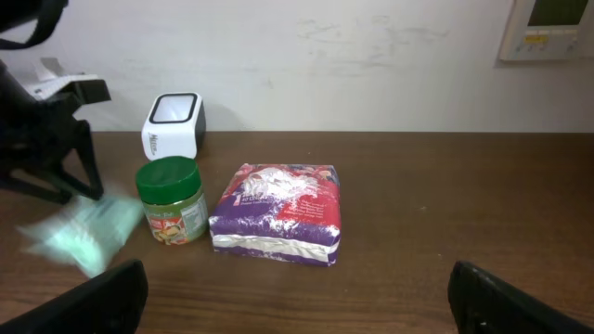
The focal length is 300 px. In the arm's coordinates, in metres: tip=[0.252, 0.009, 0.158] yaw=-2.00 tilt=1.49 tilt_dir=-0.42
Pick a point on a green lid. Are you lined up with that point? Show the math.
Green lid: at (168, 177)
Spot straight below the gripper: below the image
Error right in the image: about -0.135 m
Error up in the image: about 0.199 m
Image right, in the arm's axes = (cos(yaw), sin(yaw)) = (cos(-2.00), sin(-2.00)) = (-0.416, -0.909)
Image up, in the arm's axes = (-sin(yaw), cos(yaw)) = (0.909, -0.416)
Move = error right * image right + error up * image up = -0.135 * (-0.416, -0.909) + 0.199 * (0.909, -0.416) = (0.237, 0.040) m
Goal = tip + move = (0.252, 0.009) + (0.237, 0.040) = (0.489, 0.049) m
Length of the move = sqrt(0.237^2 + 0.040^2) = 0.240 m
Lined up (within 0.02 m)? 0.240 >= 0.02, so no
